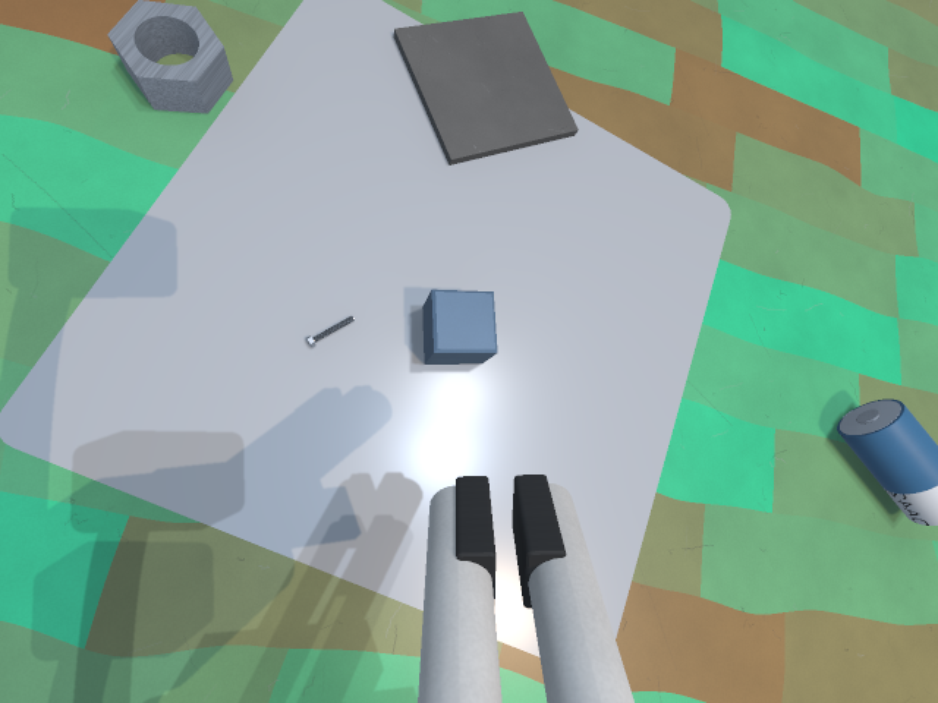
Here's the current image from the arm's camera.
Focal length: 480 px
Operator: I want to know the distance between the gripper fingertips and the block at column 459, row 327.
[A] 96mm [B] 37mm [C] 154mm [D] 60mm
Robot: [A] 96mm
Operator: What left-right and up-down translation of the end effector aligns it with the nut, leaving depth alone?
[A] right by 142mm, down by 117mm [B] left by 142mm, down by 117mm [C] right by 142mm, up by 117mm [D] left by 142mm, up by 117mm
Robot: [D] left by 142mm, up by 117mm
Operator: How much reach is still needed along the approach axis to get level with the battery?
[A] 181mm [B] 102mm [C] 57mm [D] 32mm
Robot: [B] 102mm
